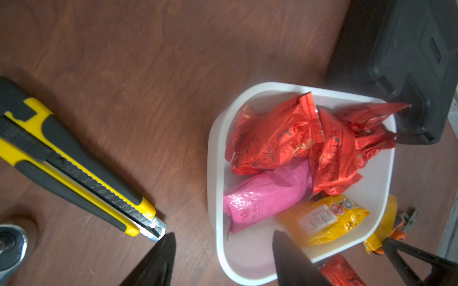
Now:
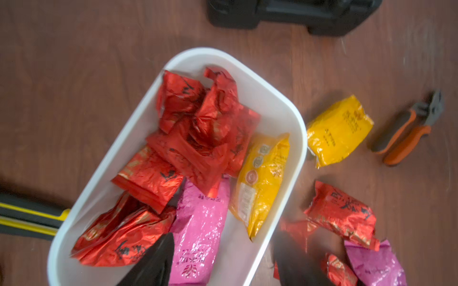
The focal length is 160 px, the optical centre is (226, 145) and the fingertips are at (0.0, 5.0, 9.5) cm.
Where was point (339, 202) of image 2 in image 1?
[346, 274]
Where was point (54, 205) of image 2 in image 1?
[133, 189]
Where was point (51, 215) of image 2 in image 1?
[128, 199]
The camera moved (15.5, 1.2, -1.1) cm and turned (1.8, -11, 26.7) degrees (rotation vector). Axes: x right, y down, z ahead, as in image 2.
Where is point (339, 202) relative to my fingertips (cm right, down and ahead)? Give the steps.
Same point in image 1: (346, 274)
Lens distortion: small
With the camera's turn undone = (346, 274) rotated by (-1.8, 11, -26.7) degrees = (470, 220)
Shift in x = 470 - 339 = 131 px
Pixels from centre = 470 - 226 = 244 px
Depth = (focal length * move right - pixels from centre * move ahead) / shift = (160 * 15.5 - 244 * (-1.1)) / 131 = (2480 - (-268.4)) / 131 = 2748.4 / 131 = 21.0 cm
Right of the camera ~ 14.9 cm
Down from the camera ~ 6.9 cm
From the fingertips = (right, down, depth) - fingertips = (14.9, 6.9, 21.0) - (0.0, 5.0, 9.5) = (14.9, 1.9, 11.5) cm
Is that point where the fingertips would close? no
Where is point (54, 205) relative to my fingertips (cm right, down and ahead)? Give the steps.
Same point in image 1: (133, 189)
Lens distortion: small
With the camera's turn undone = (133, 189) rotated by (-1.8, 11, -26.7) degrees = (197, 219)
Shift in x = 197 - 54 = 143 px
Pixels from centre = 197 - 226 = -29 px
Depth = (focal length * move right - pixels from centre * move ahead) / shift = (160 * 15.5 - (-29) * (-1.1)) / 143 = (2480 - 31.9) / 143 = 2448.1 / 143 = 17.1 cm
Right of the camera ~ -18.4 cm
Down from the camera ~ 5.9 cm
From the fingertips = (right, down, depth) - fingertips = (-18.4, 5.9, 17.1) - (0.0, 5.0, 9.5) = (-18.4, 0.9, 7.6) cm
Is that point where the fingertips would close? no
